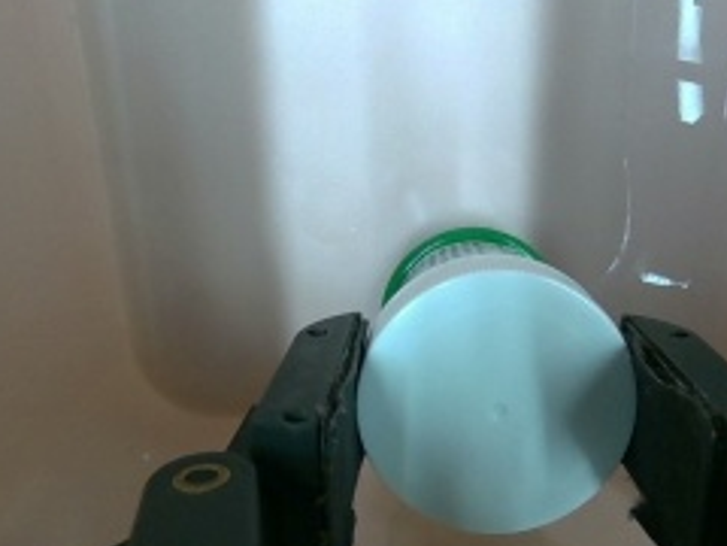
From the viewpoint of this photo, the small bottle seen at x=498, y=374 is 0.09 meters away.
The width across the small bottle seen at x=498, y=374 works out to 0.04 meters.
